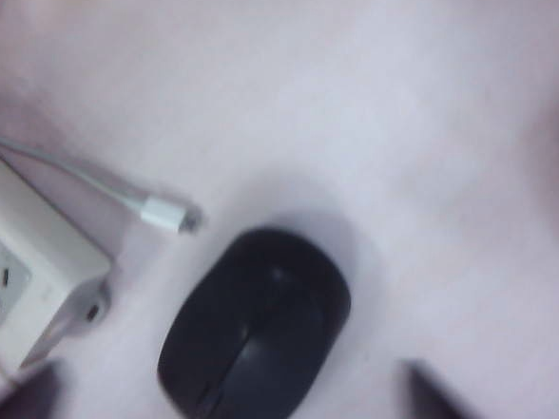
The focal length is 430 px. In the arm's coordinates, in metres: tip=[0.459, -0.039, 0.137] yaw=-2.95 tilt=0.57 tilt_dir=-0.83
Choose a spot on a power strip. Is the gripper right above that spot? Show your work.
Power strip: at (7, 287)
Spot straight below the gripper: (307, 290)
Error right in the picture: about -0.132 m
Error up in the picture: about -0.009 m
Picture right, in the arm's axes = (cos(yaw), sin(yaw)) = (cos(-2.95), sin(-2.95)) = (-0.982, -0.190)
Picture up, in the arm's axes = (-sin(yaw), cos(yaw)) = (0.190, -0.982)
Move = error right * picture right + error up * picture up = -0.132 * (-0.982, -0.190) + (-0.009) * (0.190, -0.982) = (0.128, 0.034) m
New position = tip + move = (0.459, -0.039) + (0.128, 0.034) = (0.587, -0.005) m
Distance to move = sqrt(0.128^2 + 0.034^2) = 0.132 m
Lined up (within 0.02 m)? 0.132 >= 0.02, so no
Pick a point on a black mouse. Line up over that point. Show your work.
Black mouse: at (256, 329)
Spot straight below the gripper: (307, 290)
Error right in the picture: about -0.018 m
Error up in the picture: about -0.015 m
Picture right, in the arm's axes = (cos(yaw), sin(yaw)) = (cos(-2.95), sin(-2.95)) = (-0.982, -0.190)
Picture up, in the arm's axes = (-sin(yaw), cos(yaw)) = (0.190, -0.982)
Move = error right * picture right + error up * picture up = -0.018 * (-0.982, -0.190) + (-0.015) * (0.190, -0.982) = (0.015, 0.018) m
New position = tip + move = (0.459, -0.039) + (0.015, 0.018) = (0.474, -0.021) m
Distance to move = sqrt(0.015^2 + 0.018^2) = 0.023 m
Lined up to begin with (within 0.02 m)? 0.023 >= 0.02, so no
